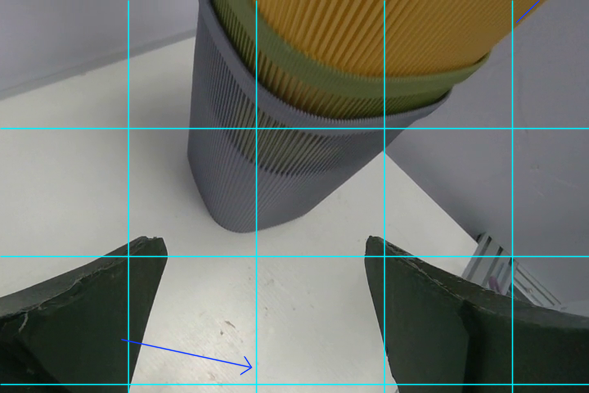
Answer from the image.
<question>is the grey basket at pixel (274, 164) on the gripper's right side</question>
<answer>Yes</answer>
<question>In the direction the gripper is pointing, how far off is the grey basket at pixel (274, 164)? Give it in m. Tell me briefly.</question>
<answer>The grey basket at pixel (274, 164) is 0.189 m ahead.</answer>
